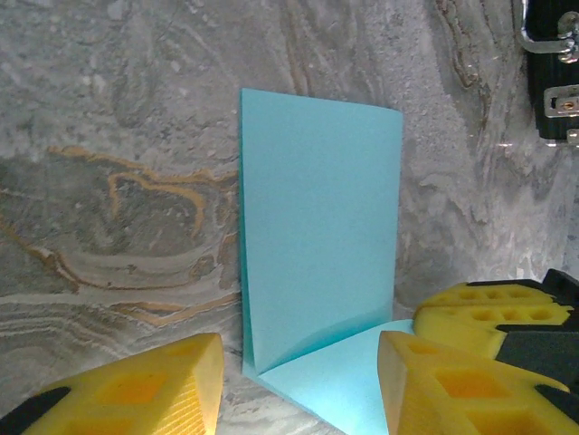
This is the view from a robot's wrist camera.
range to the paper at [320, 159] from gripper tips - 78 millimeters
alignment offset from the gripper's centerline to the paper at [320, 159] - right: 9 millimeters / up: 31 millimeters
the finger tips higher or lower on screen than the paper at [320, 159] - lower
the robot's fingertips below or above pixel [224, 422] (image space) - above
